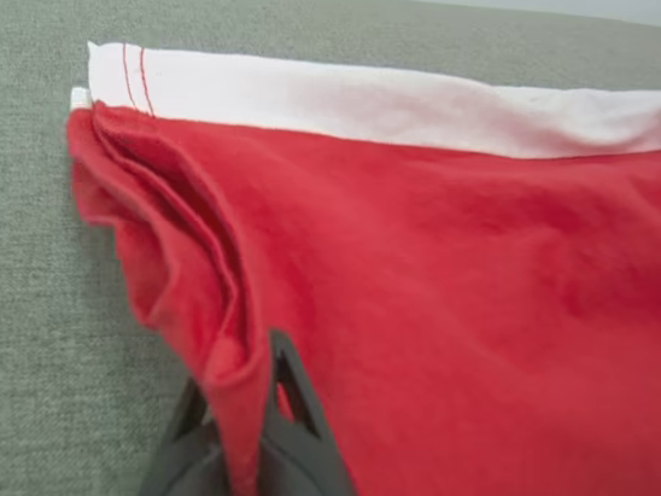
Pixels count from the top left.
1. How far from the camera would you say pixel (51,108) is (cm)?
~18.8 centimetres
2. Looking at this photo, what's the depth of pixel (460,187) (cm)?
~17.6 centimetres
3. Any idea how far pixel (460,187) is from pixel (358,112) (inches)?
~1.7 inches
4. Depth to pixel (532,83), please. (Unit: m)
~0.300 metres
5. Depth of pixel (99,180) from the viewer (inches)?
~5.6 inches
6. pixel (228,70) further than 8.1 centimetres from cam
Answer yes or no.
yes
